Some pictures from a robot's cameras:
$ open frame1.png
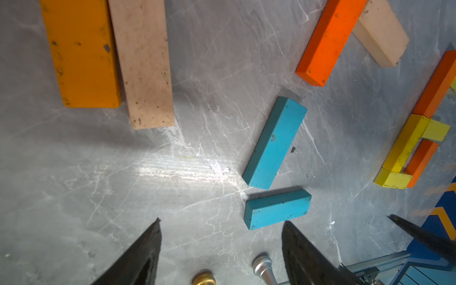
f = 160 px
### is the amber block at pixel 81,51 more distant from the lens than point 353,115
no

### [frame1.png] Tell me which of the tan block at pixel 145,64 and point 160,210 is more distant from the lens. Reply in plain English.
Point 160,210 is further away.

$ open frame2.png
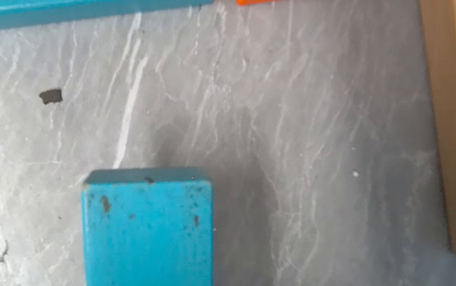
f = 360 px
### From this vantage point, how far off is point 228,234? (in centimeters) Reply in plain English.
It's roughly 12.4 cm from the lens.

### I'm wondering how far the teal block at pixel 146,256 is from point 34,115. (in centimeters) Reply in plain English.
It's about 6.5 cm.

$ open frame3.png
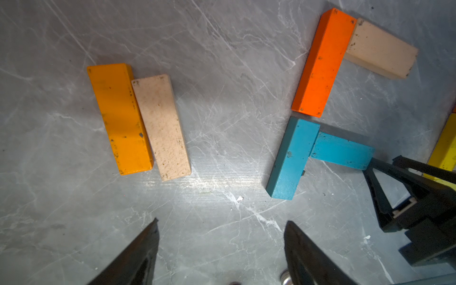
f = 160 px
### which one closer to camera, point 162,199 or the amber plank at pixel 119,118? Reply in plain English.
The amber plank at pixel 119,118 is closer.

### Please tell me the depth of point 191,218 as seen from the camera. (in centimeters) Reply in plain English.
Maybe 19.0 cm.

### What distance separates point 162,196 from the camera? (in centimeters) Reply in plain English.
Approximately 17.5 cm.

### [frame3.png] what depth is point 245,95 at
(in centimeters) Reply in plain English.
It's 16.3 cm away.

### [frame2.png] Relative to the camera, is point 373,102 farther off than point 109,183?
yes

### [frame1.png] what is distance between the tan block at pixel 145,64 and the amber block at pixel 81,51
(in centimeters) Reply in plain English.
About 3.2 cm apart.

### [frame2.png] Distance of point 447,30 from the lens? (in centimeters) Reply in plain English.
About 12.9 cm.

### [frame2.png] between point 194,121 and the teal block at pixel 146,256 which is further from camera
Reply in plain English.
That would be point 194,121.

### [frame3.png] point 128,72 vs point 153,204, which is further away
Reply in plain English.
I think point 153,204.

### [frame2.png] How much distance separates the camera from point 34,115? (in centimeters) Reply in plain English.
Roughly 11.0 cm from the viewpoint.

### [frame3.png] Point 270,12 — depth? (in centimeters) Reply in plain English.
Point 270,12 sits about 14.6 cm away.

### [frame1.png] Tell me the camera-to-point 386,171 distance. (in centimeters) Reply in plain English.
That's 27.2 cm.

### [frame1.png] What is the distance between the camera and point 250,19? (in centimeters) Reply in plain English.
The depth is 12.7 cm.

